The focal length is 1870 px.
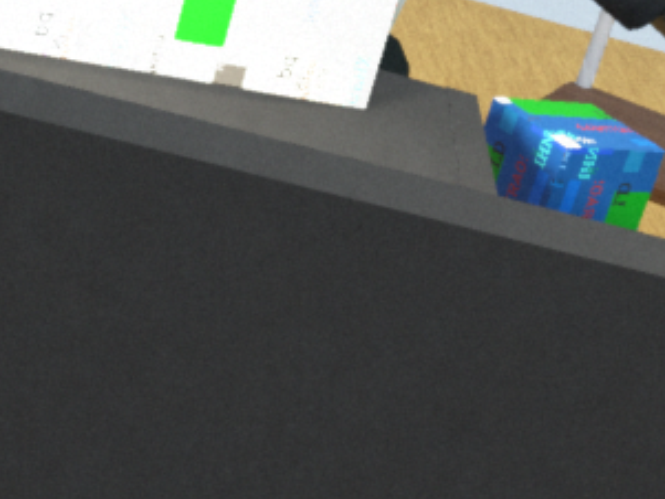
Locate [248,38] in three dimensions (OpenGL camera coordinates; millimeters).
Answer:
(-37, 93, -835)

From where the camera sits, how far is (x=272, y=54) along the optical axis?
84.2cm

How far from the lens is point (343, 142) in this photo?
0.815 meters

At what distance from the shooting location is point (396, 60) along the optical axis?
1227mm

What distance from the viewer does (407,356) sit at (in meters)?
0.314

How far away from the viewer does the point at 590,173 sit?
96.7cm

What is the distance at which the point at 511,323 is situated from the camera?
31.2cm

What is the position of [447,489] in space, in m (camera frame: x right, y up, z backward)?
(0.020, -0.042, -0.324)

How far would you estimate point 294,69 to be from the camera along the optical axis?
0.848 m

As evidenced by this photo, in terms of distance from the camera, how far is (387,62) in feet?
4.019

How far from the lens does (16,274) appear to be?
30.5 centimetres

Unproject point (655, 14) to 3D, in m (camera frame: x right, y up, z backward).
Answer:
(0.236, 0.172, -1.376)
